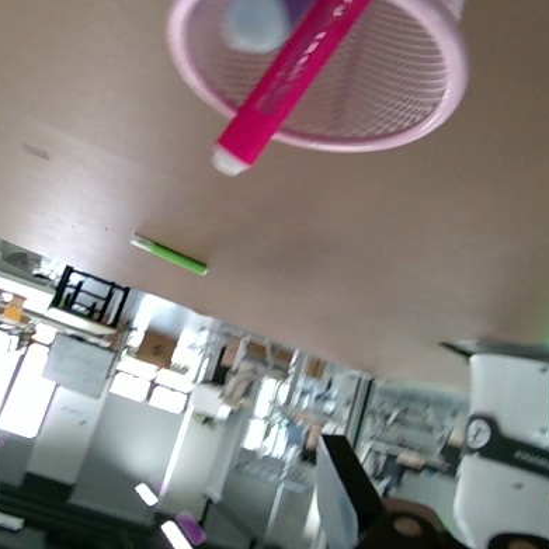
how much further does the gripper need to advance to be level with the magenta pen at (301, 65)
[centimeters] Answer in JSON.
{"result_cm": 2.7}

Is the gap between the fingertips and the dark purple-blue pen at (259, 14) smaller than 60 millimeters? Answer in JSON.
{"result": false}

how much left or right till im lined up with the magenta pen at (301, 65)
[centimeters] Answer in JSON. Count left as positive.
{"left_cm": -4.5}

